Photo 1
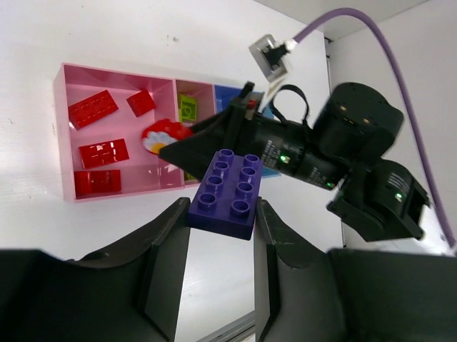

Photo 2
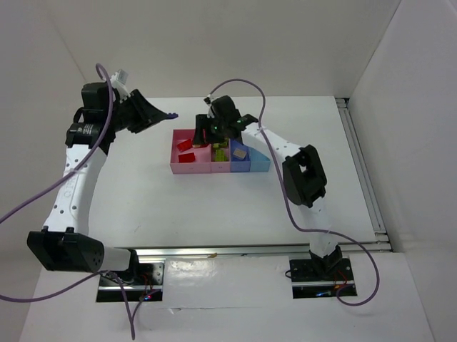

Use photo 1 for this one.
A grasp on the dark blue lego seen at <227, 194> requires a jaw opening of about 31 mm.
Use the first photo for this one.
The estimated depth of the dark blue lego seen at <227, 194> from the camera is 146 mm.
